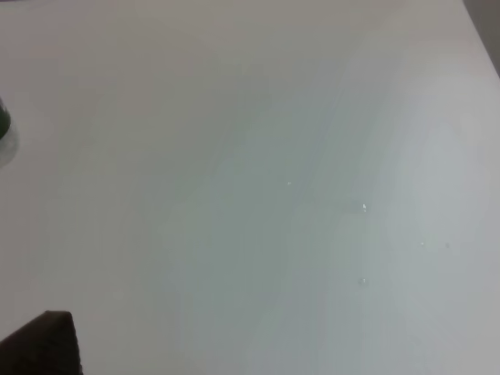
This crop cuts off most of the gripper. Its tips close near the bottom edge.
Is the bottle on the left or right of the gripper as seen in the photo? left
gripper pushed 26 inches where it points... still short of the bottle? no
